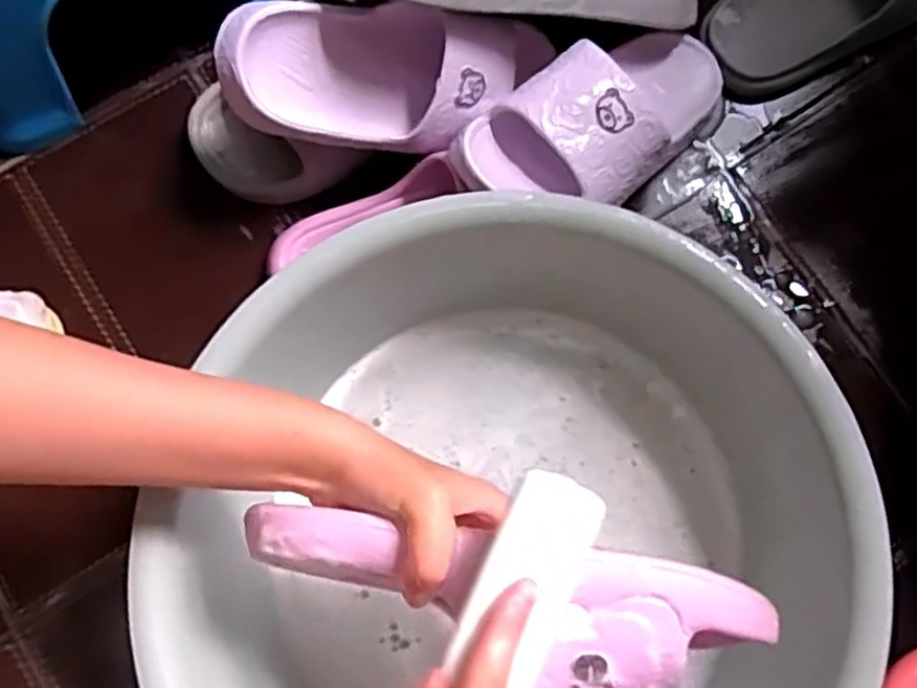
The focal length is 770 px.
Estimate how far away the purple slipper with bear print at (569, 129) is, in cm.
53.2
